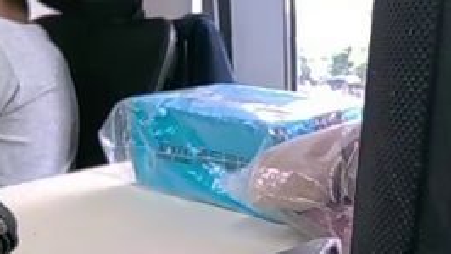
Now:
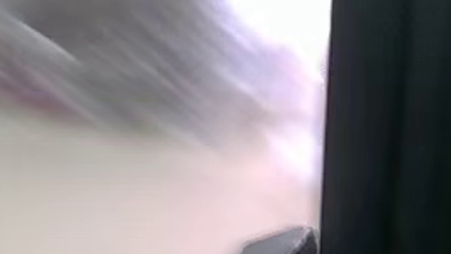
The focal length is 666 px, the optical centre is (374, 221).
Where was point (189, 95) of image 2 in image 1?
out of view
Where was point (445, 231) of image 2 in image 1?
moved
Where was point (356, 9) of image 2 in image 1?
on the gripper
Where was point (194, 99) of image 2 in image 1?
out of view
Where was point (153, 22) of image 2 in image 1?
out of view
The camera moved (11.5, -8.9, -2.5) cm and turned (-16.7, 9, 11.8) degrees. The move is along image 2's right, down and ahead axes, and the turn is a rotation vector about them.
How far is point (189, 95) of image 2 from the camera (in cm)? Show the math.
Match in image 1: out of view, so can't triangulate
Estimated depth ≈ 42.1 cm
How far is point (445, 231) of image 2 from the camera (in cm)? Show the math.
Match in image 1: it moved, so can't triangulate
Estimated depth ≈ 6.2 cm
